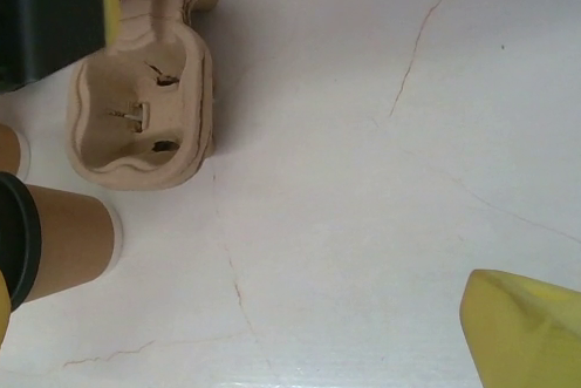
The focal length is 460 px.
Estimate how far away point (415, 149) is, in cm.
25.0
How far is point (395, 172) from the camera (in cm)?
25.3
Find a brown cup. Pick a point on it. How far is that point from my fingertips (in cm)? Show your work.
Where the fingertips would meet: pixel (235, 293), depth ≈ 9.4 cm
Brown cup: pixel (52, 239), depth ≈ 28.3 cm
Ahead = object depth - fingertip depth = 28.3 - 9.4 = 18.9 cm
Right of the fingertips ≈ -11.0 cm
Down from the fingertips ≈ 3.5 cm
Distance = √(ahead² + right² + down²) = √(18.9² + (-11.0)² + 3.5²) = 22.1 cm
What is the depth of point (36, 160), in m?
0.41
